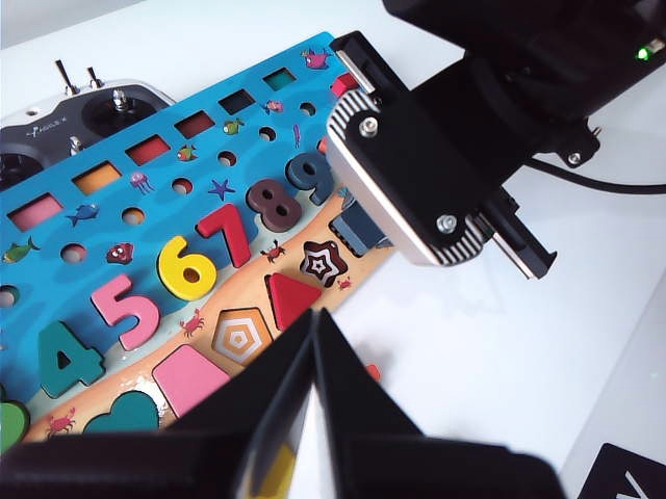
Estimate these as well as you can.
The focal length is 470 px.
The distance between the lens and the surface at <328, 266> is 34.0 centimeters.
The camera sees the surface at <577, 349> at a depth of 33.9 centimeters.
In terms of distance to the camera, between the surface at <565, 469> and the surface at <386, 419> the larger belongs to the surface at <565, 469>.
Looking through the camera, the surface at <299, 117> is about 38.0 centimeters away.
